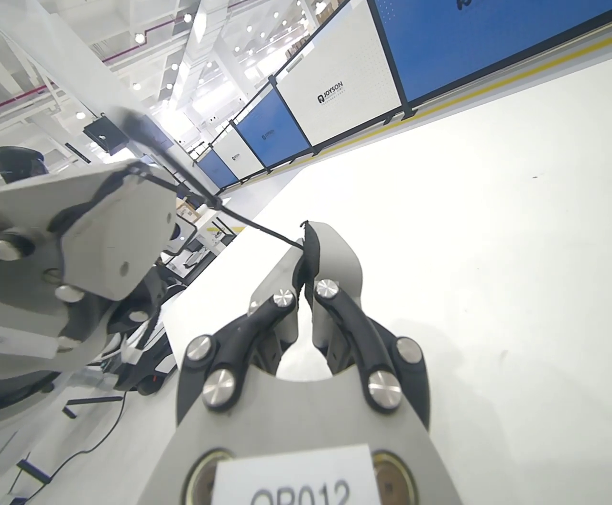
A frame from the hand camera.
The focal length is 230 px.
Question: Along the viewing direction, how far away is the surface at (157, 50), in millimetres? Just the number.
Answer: 4209

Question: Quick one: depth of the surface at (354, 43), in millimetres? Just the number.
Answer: 1901

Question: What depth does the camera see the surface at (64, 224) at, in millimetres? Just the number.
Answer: 66

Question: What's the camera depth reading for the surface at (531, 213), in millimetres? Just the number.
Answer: 185

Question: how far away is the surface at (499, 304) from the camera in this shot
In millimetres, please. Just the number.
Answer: 153

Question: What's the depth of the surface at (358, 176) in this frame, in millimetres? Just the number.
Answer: 428

